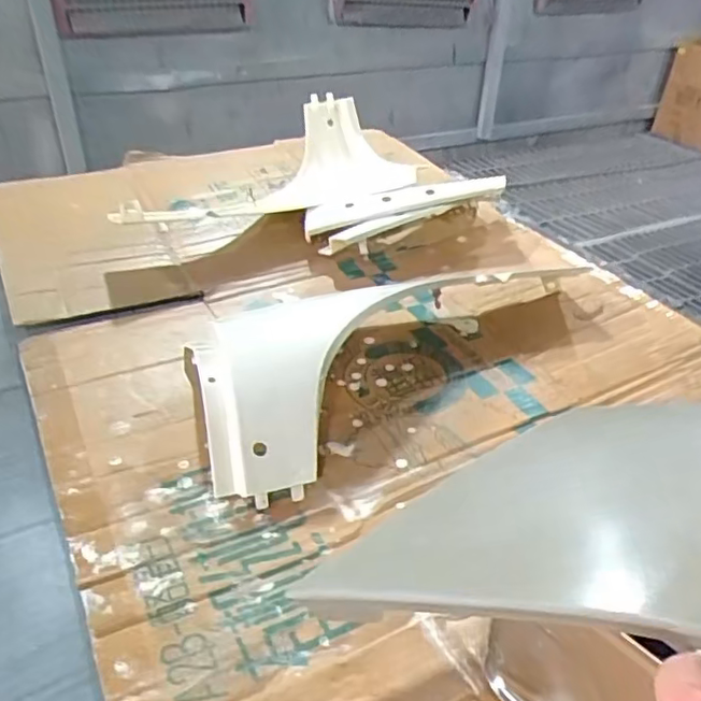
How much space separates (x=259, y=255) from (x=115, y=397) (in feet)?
0.903

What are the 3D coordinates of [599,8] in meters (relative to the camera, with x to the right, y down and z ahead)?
(0.948, -1.305, 2.529)

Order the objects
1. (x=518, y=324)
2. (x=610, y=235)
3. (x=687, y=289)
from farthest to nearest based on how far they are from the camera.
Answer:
(x=610, y=235) → (x=687, y=289) → (x=518, y=324)

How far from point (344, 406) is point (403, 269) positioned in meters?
0.247

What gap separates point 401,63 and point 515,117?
0.607 meters

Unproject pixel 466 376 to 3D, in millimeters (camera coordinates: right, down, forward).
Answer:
(103, 24, 592)

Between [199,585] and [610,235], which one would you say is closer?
[199,585]

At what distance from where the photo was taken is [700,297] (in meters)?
1.869

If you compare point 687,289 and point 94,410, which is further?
point 687,289

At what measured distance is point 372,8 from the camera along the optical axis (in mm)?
2098

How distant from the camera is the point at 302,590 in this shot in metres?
0.340

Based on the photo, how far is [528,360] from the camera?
614 mm

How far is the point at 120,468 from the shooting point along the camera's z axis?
0.480m

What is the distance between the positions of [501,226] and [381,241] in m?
0.158

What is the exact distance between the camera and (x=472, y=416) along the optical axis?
0.547 meters

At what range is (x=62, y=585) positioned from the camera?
400mm

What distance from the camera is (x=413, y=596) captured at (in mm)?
301

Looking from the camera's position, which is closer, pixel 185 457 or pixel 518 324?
pixel 185 457

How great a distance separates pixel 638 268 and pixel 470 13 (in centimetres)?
103.8

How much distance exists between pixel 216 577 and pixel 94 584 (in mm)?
72

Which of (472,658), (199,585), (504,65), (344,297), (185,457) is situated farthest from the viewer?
(504,65)

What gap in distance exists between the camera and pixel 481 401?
22.15 inches

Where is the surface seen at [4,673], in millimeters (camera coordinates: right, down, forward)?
(-190, 178, 366)
